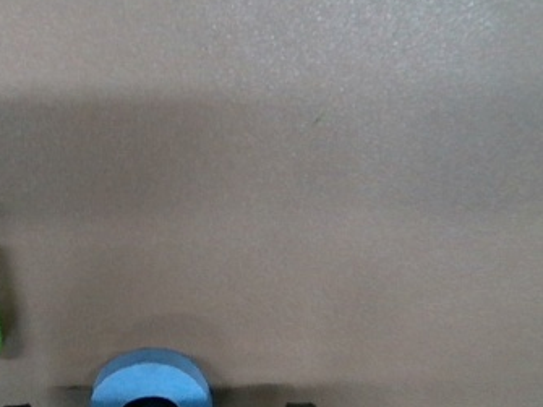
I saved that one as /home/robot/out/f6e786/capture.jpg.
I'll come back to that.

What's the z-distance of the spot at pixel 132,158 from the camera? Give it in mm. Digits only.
147
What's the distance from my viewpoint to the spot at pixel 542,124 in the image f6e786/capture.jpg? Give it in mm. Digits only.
157
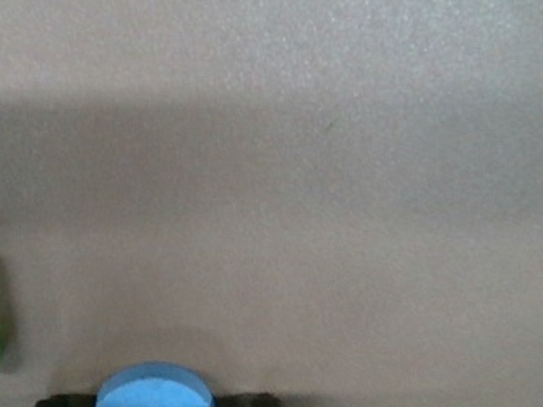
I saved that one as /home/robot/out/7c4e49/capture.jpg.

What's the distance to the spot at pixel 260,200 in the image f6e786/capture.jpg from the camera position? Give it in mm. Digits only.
153
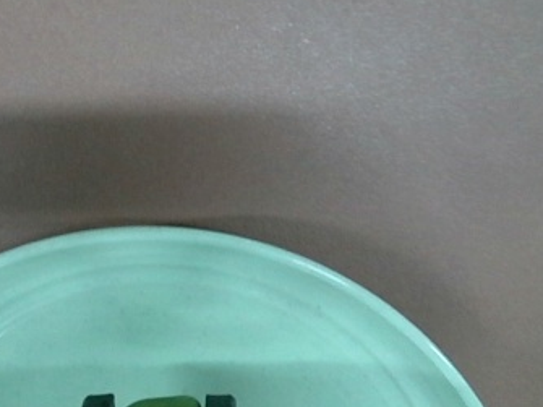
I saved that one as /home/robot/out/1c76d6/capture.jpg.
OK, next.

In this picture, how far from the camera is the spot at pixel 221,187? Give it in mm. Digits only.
175
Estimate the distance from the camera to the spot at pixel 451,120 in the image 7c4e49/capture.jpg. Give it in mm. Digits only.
147
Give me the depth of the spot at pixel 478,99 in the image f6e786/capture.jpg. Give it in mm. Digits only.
154
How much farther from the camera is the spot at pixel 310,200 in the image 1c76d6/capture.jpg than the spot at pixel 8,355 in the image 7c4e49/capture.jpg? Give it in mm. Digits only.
30
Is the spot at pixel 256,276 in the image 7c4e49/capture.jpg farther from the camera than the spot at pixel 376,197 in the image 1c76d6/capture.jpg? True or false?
false
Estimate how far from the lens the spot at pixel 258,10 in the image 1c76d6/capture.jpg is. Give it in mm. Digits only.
168
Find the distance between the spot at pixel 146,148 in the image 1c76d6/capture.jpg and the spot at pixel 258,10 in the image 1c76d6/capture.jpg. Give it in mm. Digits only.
48
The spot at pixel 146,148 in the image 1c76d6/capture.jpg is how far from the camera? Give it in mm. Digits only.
171
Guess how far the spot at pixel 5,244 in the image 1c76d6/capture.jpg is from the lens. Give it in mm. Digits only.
172
